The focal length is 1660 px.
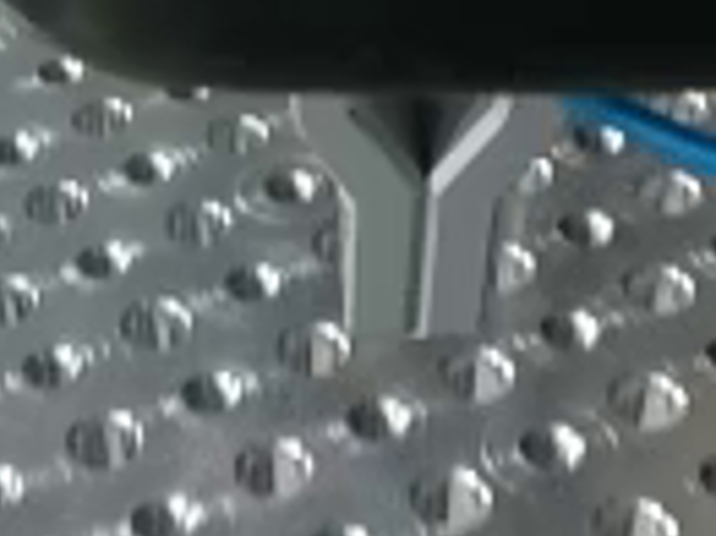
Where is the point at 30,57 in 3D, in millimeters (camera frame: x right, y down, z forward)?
(-50, -32, 250)

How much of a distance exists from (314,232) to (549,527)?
5.6 cm

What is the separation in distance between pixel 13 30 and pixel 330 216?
68 mm

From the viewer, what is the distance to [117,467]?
0.623 feet

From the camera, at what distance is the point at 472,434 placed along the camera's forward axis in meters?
0.194

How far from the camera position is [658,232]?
22.1cm

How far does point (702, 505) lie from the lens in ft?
0.613

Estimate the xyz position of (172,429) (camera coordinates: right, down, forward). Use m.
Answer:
(-0.022, 0.019, 0.194)

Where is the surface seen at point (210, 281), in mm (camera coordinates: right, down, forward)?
(-19, 2, 213)

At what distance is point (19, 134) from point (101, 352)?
4.8 centimetres

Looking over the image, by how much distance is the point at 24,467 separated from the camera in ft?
0.622

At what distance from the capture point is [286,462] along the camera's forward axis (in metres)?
0.191

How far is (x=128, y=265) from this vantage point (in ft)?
0.706

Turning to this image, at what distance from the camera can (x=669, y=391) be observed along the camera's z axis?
0.658ft

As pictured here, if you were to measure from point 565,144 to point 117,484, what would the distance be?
0.085 metres

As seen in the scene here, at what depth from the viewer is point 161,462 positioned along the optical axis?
190 millimetres
